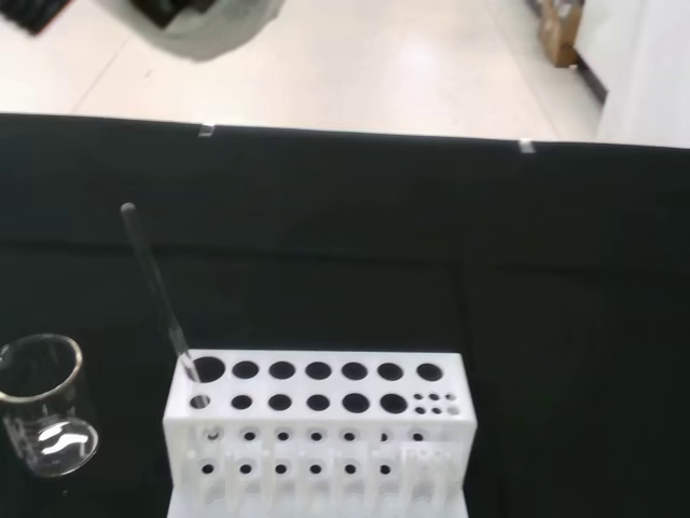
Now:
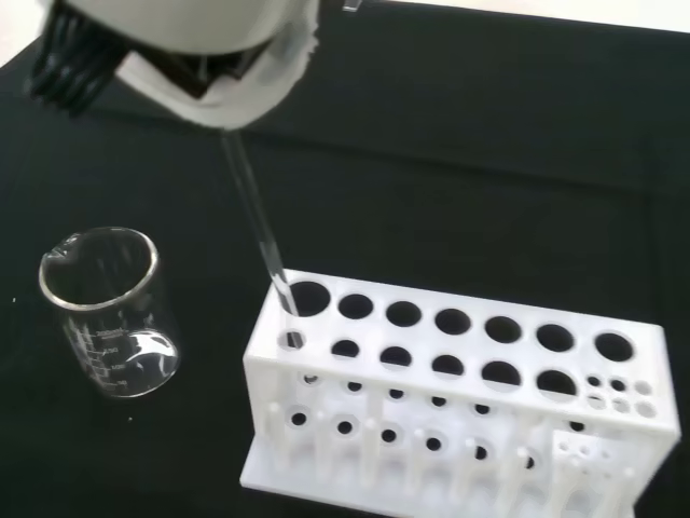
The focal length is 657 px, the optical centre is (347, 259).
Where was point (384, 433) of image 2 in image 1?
[277, 467]
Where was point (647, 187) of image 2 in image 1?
[452, 256]
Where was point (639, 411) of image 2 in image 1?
[449, 412]
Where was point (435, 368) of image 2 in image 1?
[308, 405]
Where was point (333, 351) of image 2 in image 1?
[232, 404]
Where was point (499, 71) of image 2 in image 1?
[334, 176]
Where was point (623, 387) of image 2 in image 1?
[438, 398]
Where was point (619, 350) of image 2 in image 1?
[433, 373]
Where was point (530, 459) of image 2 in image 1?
[387, 467]
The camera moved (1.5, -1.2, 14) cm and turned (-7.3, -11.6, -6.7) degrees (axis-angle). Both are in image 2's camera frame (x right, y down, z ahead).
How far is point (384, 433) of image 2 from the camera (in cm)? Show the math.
Match in image 1: (277, 467)
Lens distortion: small
With the camera's turn undone = (277, 467) rotated by (7.3, 11.6, 6.7) degrees = (392, 376)
Disparity in y = 376 - 433 = -57 px
Pixels from centre = 376 - 259 = 117 px
Depth = (focal length × move down - pixels from centre × move ahead) / disparity = (657 × (-1.2) - 117 × 14) / (-57) = (-788.4 - 1638) / (-57) = -2426.4 / (-57) = 42.6 cm
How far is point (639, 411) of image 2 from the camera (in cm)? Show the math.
Match in image 1: (449, 412)
Lens distortion: small
With the camera's turn undone = (449, 412) rotated by (7.3, 11.6, 6.7) degrees = (573, 350)
Disparity in x = 573 - 639 = -66 px
Pixels from centre = 573 - 347 = 226 px
Depth = (focal length × move right - pixels from centre × move ahead) / disparity = (657 × 1.5 - 226 × 14) / (-66) = (985.5 - 3164) / (-66) = -2178.5 / (-66) = 33.0 cm
